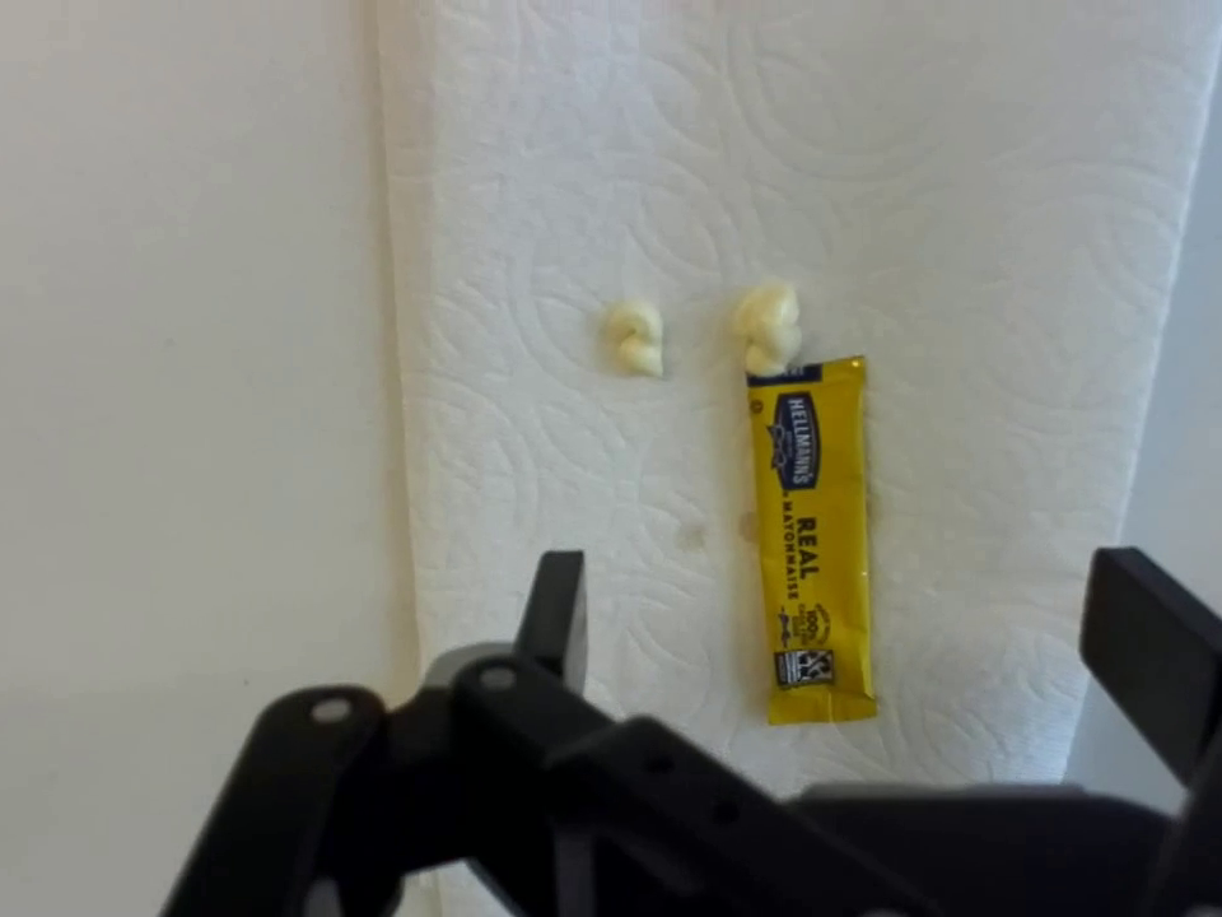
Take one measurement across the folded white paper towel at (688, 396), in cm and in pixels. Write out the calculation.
True size: about 17.7 cm
Endpoints: (402, 396), (1150, 396)
Size in pixels = 1150 - 402 = 748 px
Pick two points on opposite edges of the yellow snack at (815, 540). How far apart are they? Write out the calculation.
True size: about 2.9 cm
Endpoints: (756, 543), (868, 539)
Size in pixels = sqrt((868 - 756)^2 + (543 - 539)^2) = 112 px
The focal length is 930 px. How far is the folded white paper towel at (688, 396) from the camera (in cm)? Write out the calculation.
Depth = focal length * true size / size in pixels = 930 * 17.7 / 748 = 22.0 cm
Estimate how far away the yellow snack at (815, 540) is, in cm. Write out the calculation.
Depth = focal length * true size / size in pixels = 930 * 2.9 / 112 = 24.1 cm
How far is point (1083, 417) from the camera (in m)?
0.214
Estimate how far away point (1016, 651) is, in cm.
24.6
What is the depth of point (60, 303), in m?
0.239
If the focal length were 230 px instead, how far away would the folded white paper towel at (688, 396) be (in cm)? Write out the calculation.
Depth = focal length * true size / size in pixels = 230 * 17.7 / 748 = 5.4 cm
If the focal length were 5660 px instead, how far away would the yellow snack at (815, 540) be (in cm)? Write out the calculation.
Depth = focal length * true size / size in pixels = 5660 * 2.9 / 112 = 146.6 cm
